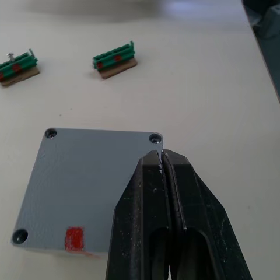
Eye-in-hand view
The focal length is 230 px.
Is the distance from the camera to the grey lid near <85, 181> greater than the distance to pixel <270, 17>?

No.

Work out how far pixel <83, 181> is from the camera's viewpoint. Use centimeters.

Approximately 12.7 cm.

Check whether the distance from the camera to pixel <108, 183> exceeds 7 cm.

Yes.

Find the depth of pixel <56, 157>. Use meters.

Approximately 0.134 m.

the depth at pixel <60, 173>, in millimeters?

Approximately 129 mm.

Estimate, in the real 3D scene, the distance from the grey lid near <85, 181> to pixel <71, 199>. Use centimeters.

Approximately 1.2 cm.

